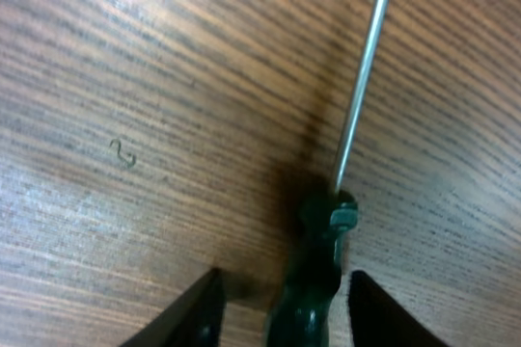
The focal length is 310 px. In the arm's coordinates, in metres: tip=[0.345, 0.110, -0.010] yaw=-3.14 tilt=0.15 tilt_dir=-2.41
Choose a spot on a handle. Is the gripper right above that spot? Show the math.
Handle: at (314, 280)
Where the gripper would land: (286, 285)
Offset right in the image ≈ 0.006 m
Offset up in the image ≈ 0.010 m
Image right, in the arm's axes = (cos(yaw), sin(yaw)) = (cos(-3.14), sin(-3.14)) = (-1.000, -0.002)
Image up, in the arm's axes = (-sin(yaw), cos(yaw)) = (0.002, -1.000)
Move = offset right * image right + offset up * image up = 0.006 * (-1.000, -0.002) + 0.010 * (0.002, -1.000) = (-0.006, -0.010) m
Target = tip + move = (0.345, 0.110) + (-0.006, -0.010) = (0.339, 0.100) m
Length of the move = sqrt((-0.006)^2 + (-0.010)^2) = 0.012 m
Lined up (within 0.02 m)? 0.012 < 0.02, so yes
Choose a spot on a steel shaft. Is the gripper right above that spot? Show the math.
Steel shaft: at (358, 96)
Where the gripper would land: (286, 285)
Offset right in the image ≈ 0.018 m
Offset up in the image ≈ 0.056 m
Image right, in the arm's axes = (cos(yaw), sin(yaw)) = (cos(-3.14), sin(-3.14)) = (-1.000, -0.002)
Image up, in the arm's axes = (-sin(yaw), cos(yaw)) = (0.002, -1.000)
Move = offset right * image right + offset up * image up = 0.018 * (-1.000, -0.002) + 0.056 * (0.002, -1.000) = (-0.018, -0.056) m
Target = tip + move = (0.345, 0.110) + (-0.018, -0.056) = (0.327, 0.054) m
Length of the move = sqrt((-0.018)^2 + (-0.056)^2) = 0.059 m
Lined up (within 0.02 m)? 0.059 >= 0.02, so no
